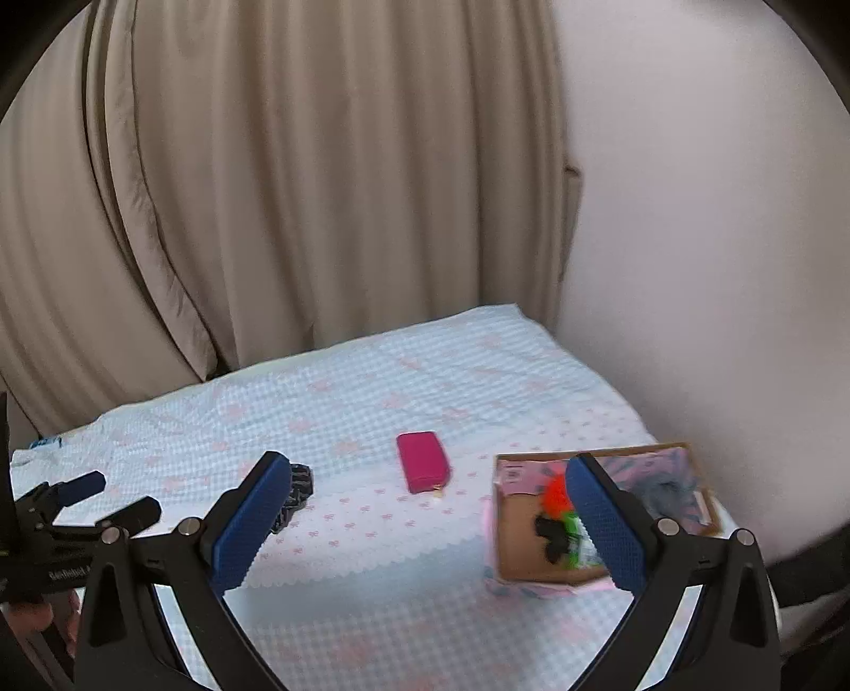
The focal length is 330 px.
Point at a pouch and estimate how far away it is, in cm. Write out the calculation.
Pixel: (423, 468)
Opposite edges: (401, 468), (448, 456)
Size in pixels = √((448 - 401)² + (468 - 456)²) = 49 px
Real size ≈ 7.2 cm
Depth = focal length · real size / size in pixels = 330 · 7.2 / 49 = 48.5 cm
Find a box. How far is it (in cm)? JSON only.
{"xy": [524, 525], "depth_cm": 39.5}
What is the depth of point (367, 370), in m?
0.665
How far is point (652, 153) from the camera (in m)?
0.436
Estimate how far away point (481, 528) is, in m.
0.409
